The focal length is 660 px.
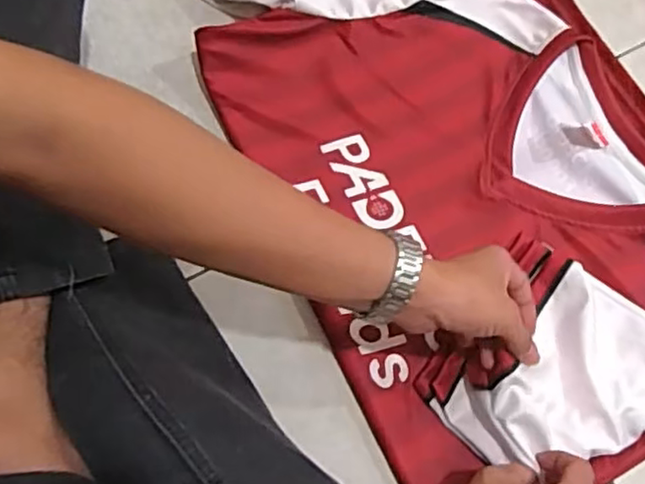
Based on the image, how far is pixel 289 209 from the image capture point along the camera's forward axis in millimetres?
407

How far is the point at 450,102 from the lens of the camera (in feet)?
2.135

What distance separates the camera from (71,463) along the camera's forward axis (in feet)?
1.645

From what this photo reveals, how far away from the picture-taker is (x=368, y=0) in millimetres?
674

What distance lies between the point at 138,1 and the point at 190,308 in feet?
1.119

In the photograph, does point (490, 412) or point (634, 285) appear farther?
point (634, 285)

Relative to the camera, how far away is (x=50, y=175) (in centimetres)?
36.0

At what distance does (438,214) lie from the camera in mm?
613

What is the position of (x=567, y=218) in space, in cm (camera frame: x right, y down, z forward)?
(22.8, -2.2, 59.4)

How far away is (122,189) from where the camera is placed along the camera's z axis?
371 millimetres

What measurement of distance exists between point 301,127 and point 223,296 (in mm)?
181

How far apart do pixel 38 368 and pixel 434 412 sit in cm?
30.3

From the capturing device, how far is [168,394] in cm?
49.7

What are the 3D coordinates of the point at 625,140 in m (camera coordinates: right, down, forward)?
(0.290, -0.098, 0.604)

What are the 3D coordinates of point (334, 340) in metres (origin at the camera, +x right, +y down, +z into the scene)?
(0.012, 0.085, 0.578)

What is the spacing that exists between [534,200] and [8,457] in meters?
0.470

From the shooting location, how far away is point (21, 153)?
34.7 centimetres

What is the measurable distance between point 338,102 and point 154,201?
0.328 metres

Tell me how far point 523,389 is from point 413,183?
22.2 cm

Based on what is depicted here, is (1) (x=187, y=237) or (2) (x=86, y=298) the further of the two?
(2) (x=86, y=298)

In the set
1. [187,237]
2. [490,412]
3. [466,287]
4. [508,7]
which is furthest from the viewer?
[508,7]

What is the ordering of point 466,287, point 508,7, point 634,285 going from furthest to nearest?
point 508,7
point 634,285
point 466,287

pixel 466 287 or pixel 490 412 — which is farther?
pixel 490 412
